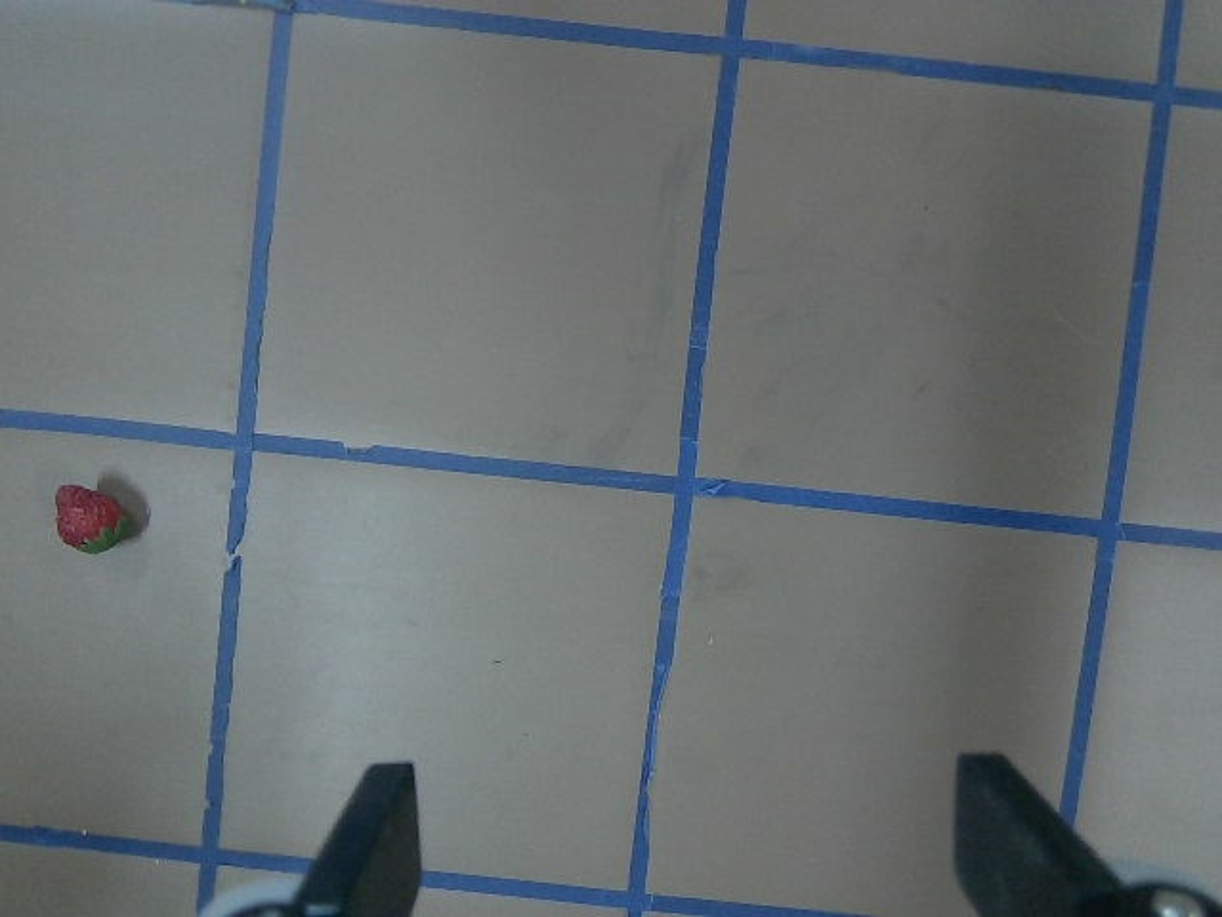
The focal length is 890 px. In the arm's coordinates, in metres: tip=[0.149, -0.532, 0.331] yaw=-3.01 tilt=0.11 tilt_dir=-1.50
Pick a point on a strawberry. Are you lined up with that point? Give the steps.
Strawberry: pixel (90, 520)
Going straight down, the gripper lands at: (639, 570)
Offset right in the picture ≈ -0.285 m
Offset up in the picture ≈ 0.037 m
Picture right, in the arm's axes = (cos(yaw), sin(yaw)) = (cos(-3.01), sin(-3.01)) = (-0.991, -0.131)
Picture up, in the arm's axes = (-sin(yaw), cos(yaw)) = (0.131, -0.991)
Move = offset right × picture right + offset up × picture up = -0.285 × (-0.991, -0.131) + 0.037 × (0.131, -0.991) = (0.287, 0.001) m
New position = tip + move = (0.149, -0.532) + (0.287, 0.001) = (0.436, -0.531) m
Length of the move = √(0.287² + 0.001²) = 0.287 m
Lined up (within 0.02 m)? 0.287 ≥ 0.02, so no
